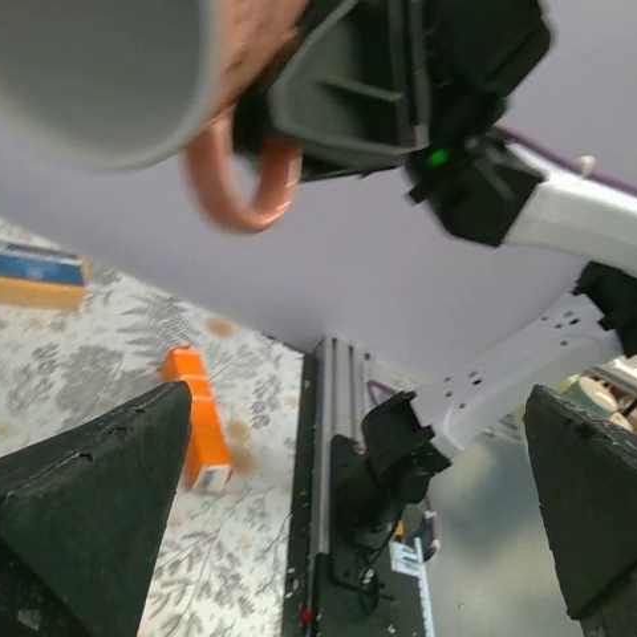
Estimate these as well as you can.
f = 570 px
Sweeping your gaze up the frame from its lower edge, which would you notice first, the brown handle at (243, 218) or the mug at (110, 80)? The brown handle
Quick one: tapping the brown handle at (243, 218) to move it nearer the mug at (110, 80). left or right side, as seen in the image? Right
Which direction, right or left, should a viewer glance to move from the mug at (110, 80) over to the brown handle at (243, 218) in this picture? Right
